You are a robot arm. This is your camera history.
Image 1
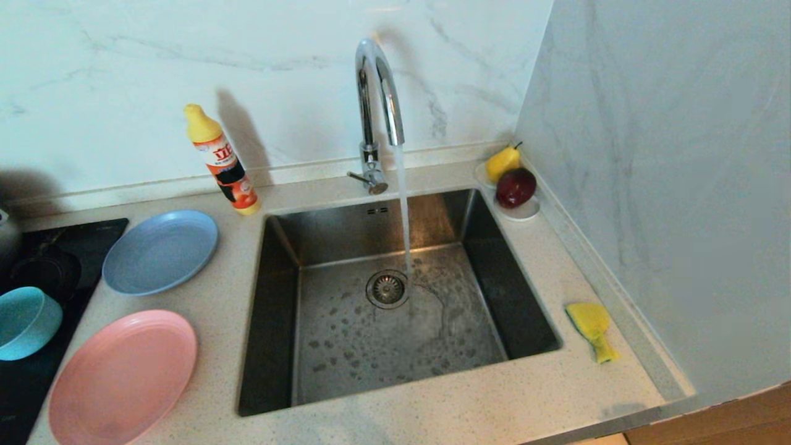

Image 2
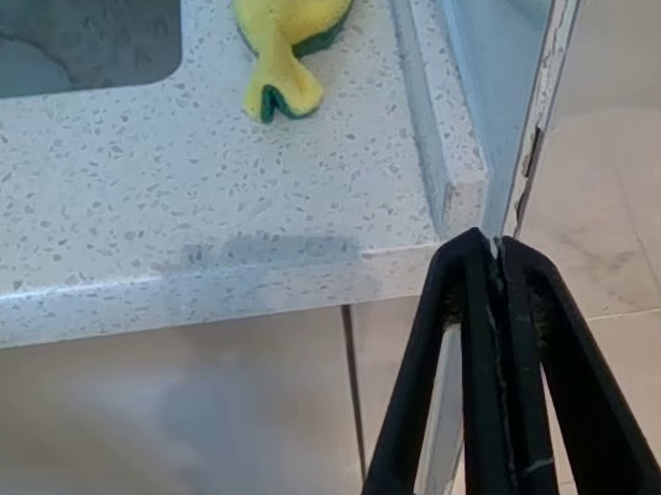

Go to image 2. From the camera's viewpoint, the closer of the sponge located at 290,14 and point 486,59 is point 486,59.
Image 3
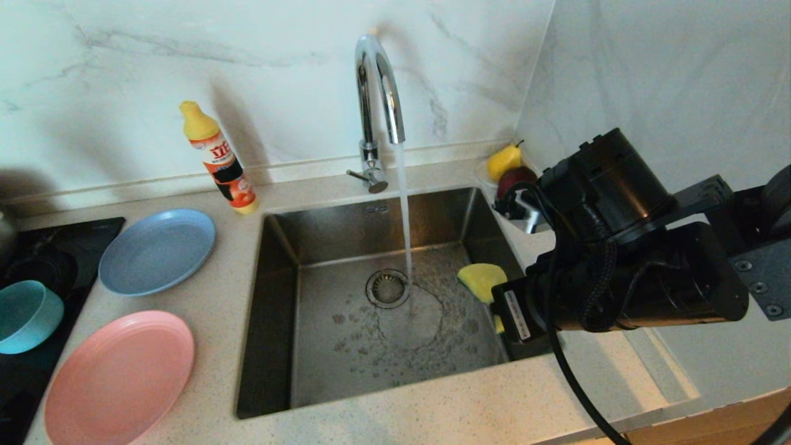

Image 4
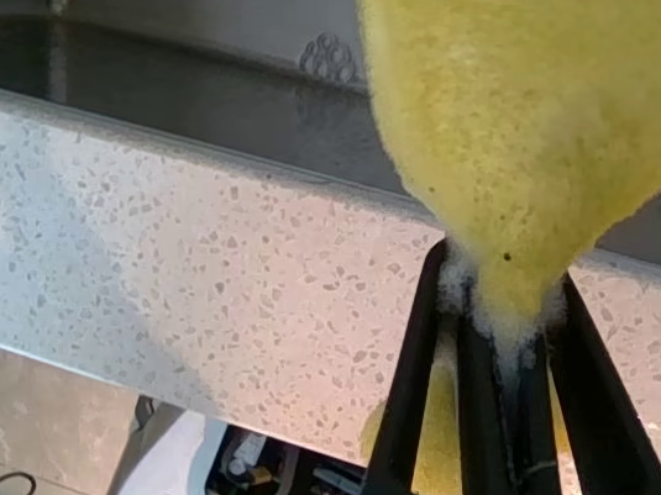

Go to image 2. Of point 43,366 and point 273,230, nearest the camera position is point 273,230.
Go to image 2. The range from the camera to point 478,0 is 275mm.
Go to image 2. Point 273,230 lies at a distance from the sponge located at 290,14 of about 102mm.
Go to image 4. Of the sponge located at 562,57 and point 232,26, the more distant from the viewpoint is point 232,26.
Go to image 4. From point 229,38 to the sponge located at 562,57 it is 435mm.
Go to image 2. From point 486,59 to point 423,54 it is 50mm.
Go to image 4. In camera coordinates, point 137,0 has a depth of 523mm.
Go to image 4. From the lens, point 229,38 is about 507mm away.
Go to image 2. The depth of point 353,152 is 345mm.
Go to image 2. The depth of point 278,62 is 348mm.
